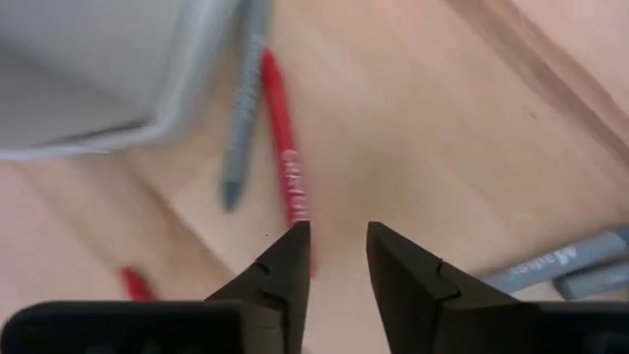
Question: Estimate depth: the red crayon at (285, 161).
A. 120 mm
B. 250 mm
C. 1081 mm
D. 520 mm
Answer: A

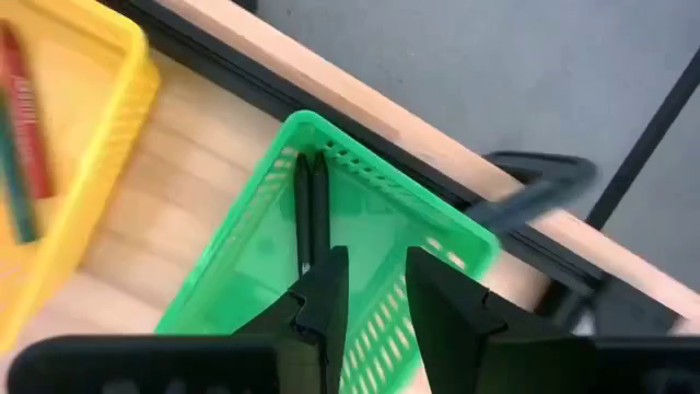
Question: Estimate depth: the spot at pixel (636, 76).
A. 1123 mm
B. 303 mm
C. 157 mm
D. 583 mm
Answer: A

